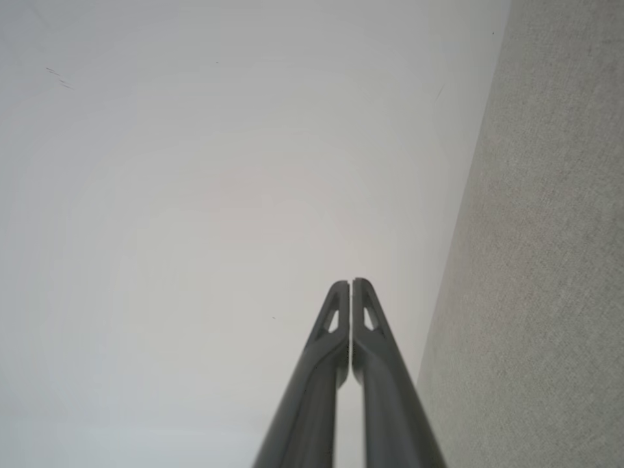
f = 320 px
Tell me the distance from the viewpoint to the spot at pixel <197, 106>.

It's 34.7 cm away.

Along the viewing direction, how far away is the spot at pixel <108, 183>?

Estimated at 37.6 cm.

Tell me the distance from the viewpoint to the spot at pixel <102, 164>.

Looks like 36.9 cm.

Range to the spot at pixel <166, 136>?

Maybe 35.5 cm.

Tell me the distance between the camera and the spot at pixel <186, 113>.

About 34.9 cm.

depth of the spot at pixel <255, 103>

Looks like 34.4 cm.

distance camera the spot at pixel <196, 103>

The depth is 34.6 cm.

